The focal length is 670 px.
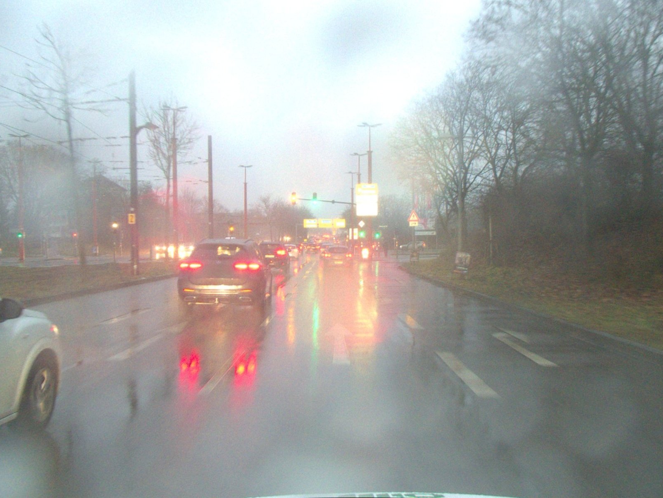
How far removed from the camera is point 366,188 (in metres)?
65.2

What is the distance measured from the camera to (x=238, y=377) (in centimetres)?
1349

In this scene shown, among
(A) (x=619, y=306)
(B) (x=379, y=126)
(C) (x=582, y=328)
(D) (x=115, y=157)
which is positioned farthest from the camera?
(B) (x=379, y=126)

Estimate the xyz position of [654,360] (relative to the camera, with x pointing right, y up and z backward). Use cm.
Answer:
(462, -152, -944)

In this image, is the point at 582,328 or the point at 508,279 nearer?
the point at 582,328

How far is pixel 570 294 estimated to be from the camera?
63.2 feet

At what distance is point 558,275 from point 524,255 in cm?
879

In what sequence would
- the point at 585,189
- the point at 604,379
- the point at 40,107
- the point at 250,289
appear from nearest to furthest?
the point at 604,379 → the point at 250,289 → the point at 40,107 → the point at 585,189

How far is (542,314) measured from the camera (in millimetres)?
14726

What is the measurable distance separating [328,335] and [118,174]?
39175 mm

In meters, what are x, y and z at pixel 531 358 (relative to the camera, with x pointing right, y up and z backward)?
(2.90, -1.51, -9.60)

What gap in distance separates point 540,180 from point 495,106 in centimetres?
1000

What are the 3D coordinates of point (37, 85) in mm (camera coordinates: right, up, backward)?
(-9505, 5035, -21955)

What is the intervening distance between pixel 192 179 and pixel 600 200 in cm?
1720

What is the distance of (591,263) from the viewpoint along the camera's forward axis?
22488 mm

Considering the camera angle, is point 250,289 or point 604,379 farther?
point 250,289

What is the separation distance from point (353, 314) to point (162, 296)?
172 ft

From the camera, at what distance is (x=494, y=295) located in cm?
2026

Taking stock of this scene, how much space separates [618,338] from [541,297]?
25.9 ft

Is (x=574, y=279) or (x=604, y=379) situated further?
(x=574, y=279)

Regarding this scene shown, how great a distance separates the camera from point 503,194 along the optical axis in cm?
4211

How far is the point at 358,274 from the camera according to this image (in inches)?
2571

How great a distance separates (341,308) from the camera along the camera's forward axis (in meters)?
65.2
